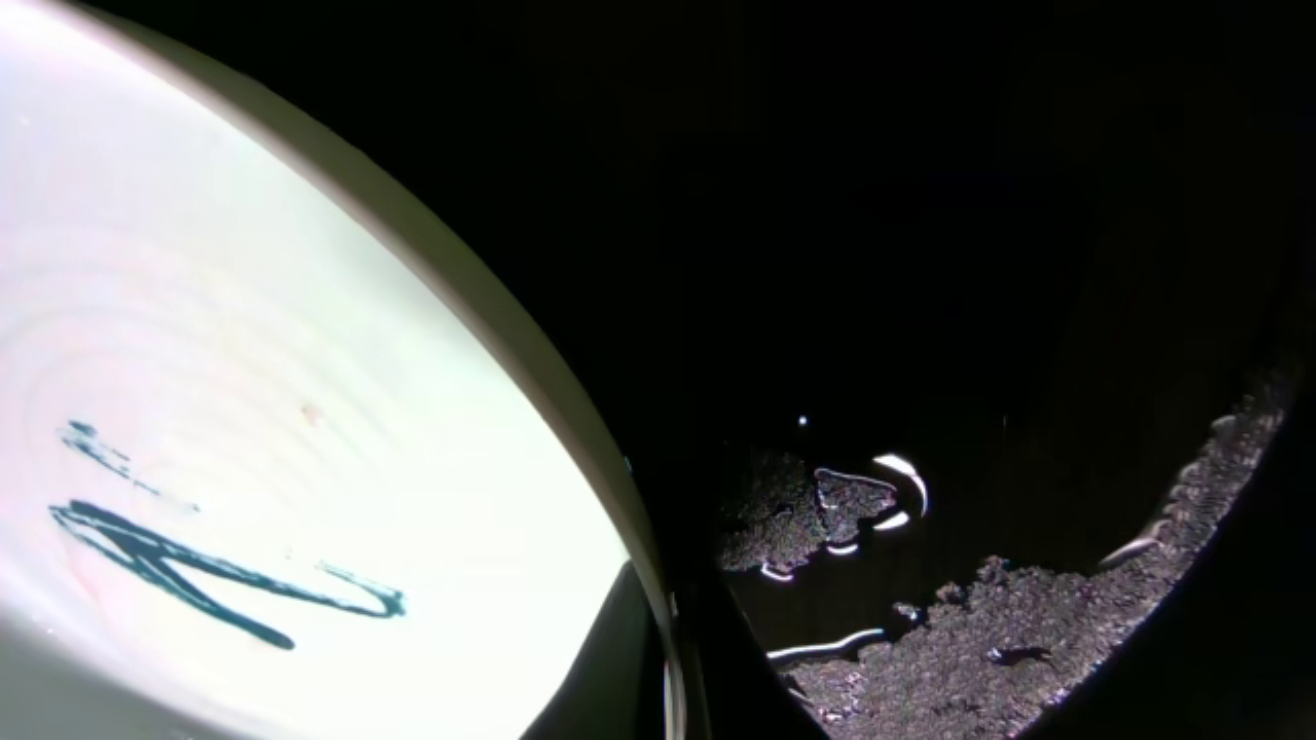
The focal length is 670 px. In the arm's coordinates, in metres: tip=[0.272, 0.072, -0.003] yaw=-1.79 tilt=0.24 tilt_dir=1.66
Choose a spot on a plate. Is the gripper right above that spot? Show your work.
Plate: pixel (270, 412)
Spot straight below the gripper: (663, 568)
Gap right in the picture ~ -0.066 m
Gap up in the picture ~ 0.018 m
Picture right, in the arm's axes = (cos(yaw), sin(yaw)) = (cos(-1.79), sin(-1.79)) = (-0.217, -0.976)
Picture up, in the arm's axes = (-sin(yaw), cos(yaw)) = (0.976, -0.217)
Move = gap right * picture right + gap up * picture up = -0.066 * (-0.217, -0.976) + 0.018 * (0.976, -0.217) = (0.032, 0.061) m
New position = tip + move = (0.272, 0.072) + (0.032, 0.061) = (0.304, 0.133) m
Distance to move = sqrt(0.032**2 + 0.061**2) = 0.069 m
Lined up (within 0.02 m)? 0.069 >= 0.02, so no
